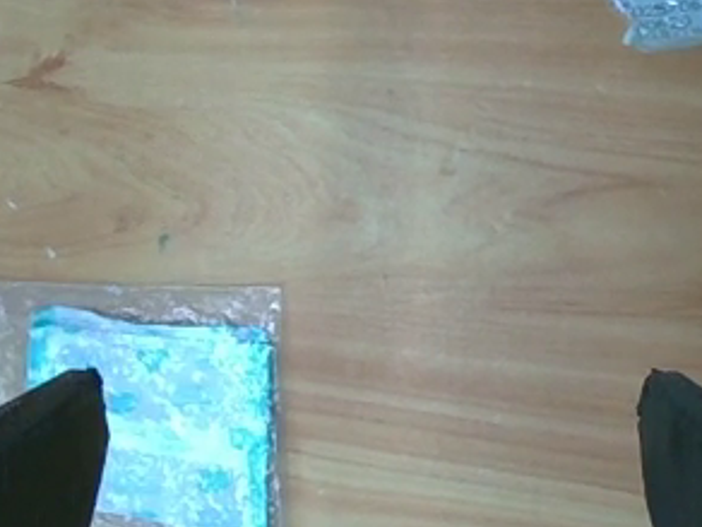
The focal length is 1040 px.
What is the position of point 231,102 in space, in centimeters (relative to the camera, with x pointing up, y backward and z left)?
(4.7, -30.3, 3.4)

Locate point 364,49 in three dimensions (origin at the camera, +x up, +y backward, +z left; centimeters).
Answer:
(5.8, -28.3, -0.4)

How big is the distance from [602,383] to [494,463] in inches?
1.54

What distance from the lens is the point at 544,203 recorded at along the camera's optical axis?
26.8 cm

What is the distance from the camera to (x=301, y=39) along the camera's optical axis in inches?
11.41

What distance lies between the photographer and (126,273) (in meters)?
0.329

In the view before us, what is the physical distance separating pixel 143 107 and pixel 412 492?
0.140 metres

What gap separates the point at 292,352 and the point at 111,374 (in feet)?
0.201

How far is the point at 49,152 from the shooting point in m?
0.333

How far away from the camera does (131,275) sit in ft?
1.076

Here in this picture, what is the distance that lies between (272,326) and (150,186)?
0.190 feet

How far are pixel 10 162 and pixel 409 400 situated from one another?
153 mm

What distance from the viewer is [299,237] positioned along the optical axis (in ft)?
0.986

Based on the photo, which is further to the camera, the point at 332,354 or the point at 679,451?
the point at 332,354

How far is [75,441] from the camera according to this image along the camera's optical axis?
0.138 metres

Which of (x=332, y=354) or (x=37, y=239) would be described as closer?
(x=332, y=354)

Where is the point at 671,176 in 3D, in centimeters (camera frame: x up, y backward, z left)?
(2.2, -25.3, -8.0)

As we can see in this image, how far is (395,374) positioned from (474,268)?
0.131 feet

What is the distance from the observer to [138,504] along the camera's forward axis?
33.3cm

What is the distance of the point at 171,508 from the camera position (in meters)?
0.328

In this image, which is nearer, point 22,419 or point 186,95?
point 22,419

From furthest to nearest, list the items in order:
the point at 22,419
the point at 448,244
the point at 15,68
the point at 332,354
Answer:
the point at 15,68, the point at 332,354, the point at 448,244, the point at 22,419

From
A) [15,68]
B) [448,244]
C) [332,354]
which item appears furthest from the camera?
[15,68]
